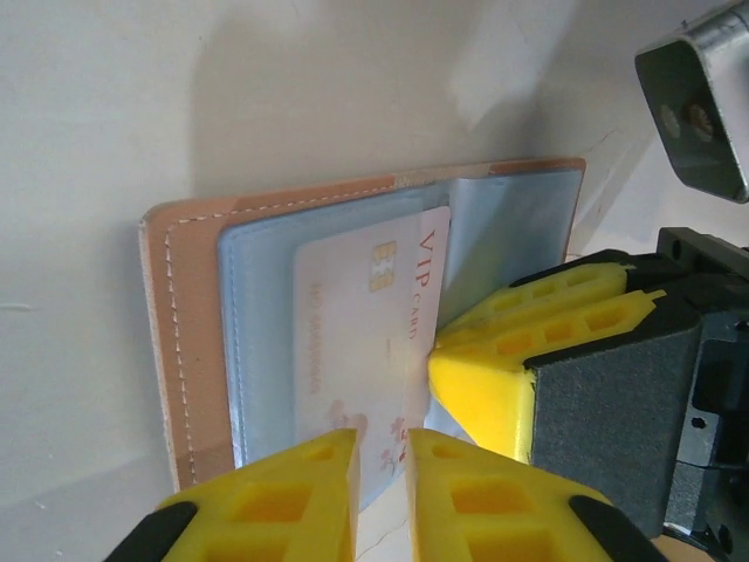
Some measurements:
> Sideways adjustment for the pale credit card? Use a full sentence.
Compared with the fingertips, the pale credit card sits off to the side by 0.3cm left.
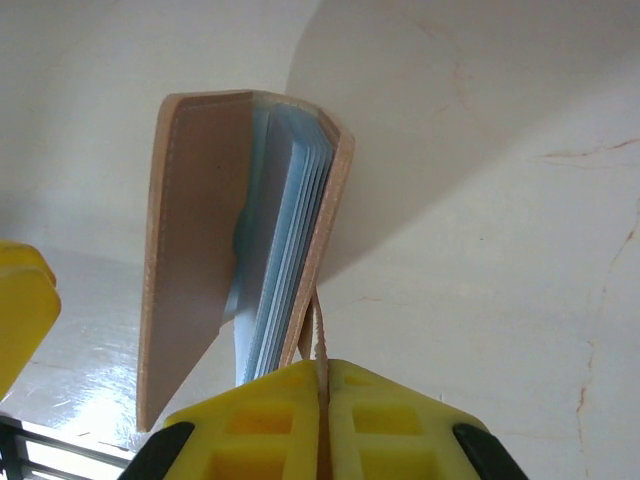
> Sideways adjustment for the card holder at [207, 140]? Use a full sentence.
Compared with the fingertips, the card holder sits off to the side by 2.9cm left.
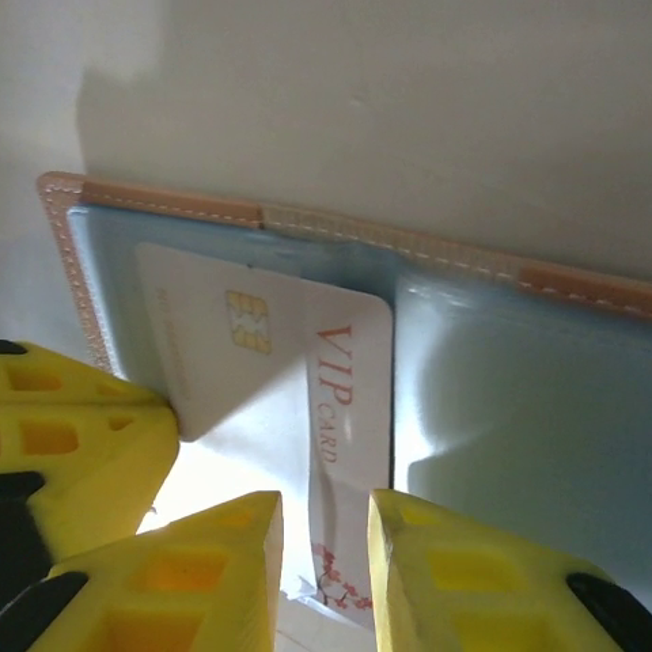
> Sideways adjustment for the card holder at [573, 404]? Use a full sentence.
Compared with the fingertips, the card holder at [573, 404] sits off to the side by 3.4cm right.
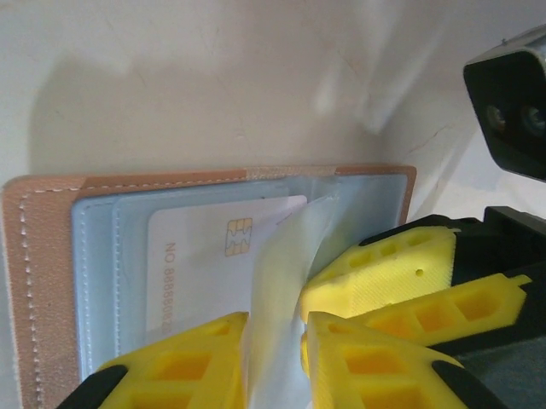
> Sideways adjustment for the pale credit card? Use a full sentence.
Compared with the fingertips, the pale credit card sits off to the side by 2.3cm left.
